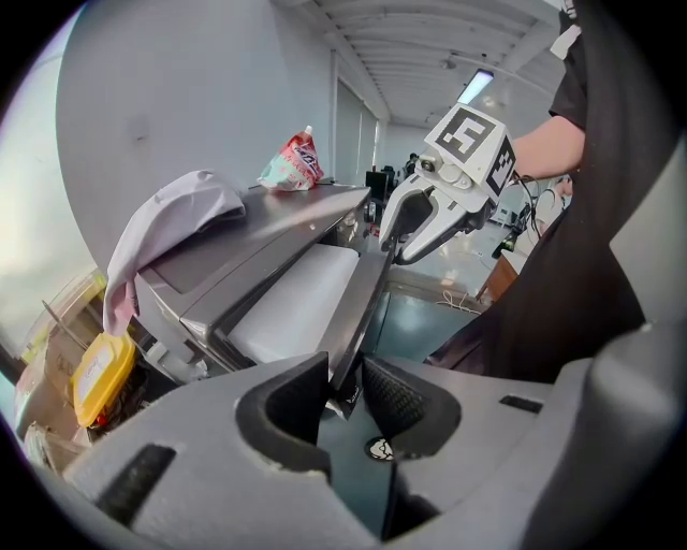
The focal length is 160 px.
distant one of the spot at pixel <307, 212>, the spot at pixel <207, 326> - the spot at pixel <307, 212>
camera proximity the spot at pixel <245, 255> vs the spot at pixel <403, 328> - the spot at pixel <245, 255>
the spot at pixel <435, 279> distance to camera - 1.69 meters
